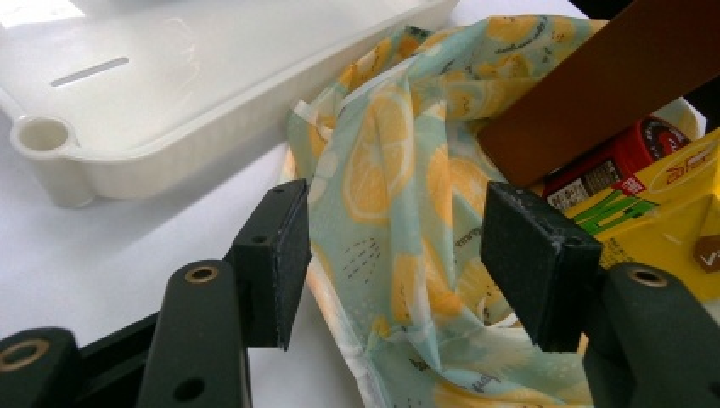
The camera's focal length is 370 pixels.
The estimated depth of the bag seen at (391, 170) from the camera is 12.4 cm.
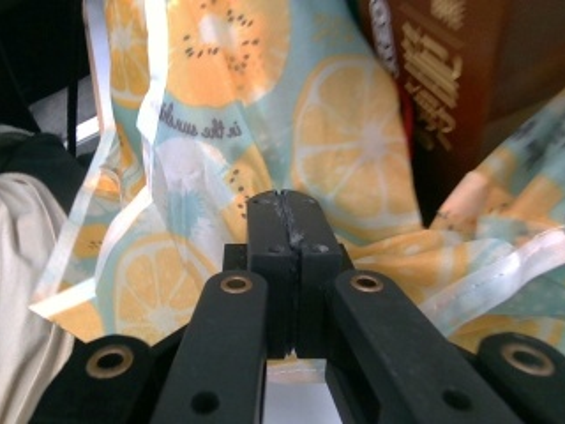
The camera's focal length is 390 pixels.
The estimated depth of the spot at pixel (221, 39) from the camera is 13.0 cm.
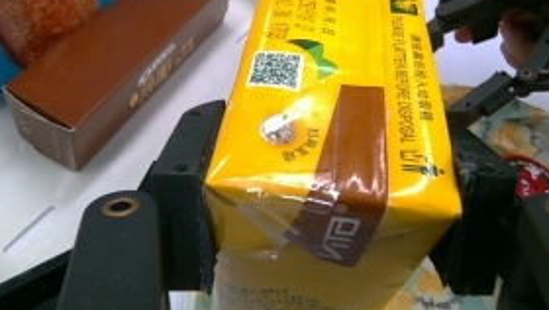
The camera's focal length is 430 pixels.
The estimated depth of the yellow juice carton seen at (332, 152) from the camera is 7.7 cm.
